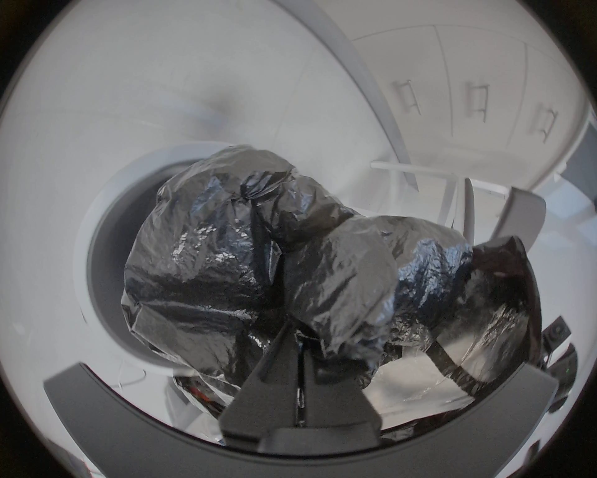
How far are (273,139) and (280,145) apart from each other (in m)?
0.024

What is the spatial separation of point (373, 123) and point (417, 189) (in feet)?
2.758

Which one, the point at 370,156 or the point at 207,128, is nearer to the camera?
the point at 207,128

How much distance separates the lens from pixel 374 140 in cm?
63.5

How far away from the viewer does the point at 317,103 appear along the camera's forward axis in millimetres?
381

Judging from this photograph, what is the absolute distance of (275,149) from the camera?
1.196ft

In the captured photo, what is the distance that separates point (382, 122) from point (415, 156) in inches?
10.04

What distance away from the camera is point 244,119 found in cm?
28.7

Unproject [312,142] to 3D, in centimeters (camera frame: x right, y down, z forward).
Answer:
(4.0, -28.1, 42.6)

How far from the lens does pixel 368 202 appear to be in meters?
0.780

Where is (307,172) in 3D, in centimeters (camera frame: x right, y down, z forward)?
(2.9, -20.1, 46.3)

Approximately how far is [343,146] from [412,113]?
0.303 m

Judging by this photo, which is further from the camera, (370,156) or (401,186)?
(401,186)

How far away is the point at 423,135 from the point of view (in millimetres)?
494

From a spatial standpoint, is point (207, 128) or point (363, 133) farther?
point (363, 133)

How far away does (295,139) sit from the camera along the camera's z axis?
15.26 inches

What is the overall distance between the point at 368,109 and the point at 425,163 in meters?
0.446

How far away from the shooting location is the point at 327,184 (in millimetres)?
531

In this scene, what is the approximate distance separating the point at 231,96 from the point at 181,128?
12.2 centimetres

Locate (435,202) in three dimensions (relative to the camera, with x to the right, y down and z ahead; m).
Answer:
(1.090, -0.295, 1.023)

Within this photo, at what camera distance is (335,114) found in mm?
438

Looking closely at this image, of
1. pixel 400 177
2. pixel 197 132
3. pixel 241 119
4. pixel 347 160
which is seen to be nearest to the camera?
pixel 197 132

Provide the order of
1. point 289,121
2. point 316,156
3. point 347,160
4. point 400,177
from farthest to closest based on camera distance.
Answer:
point 400,177 > point 347,160 > point 316,156 > point 289,121
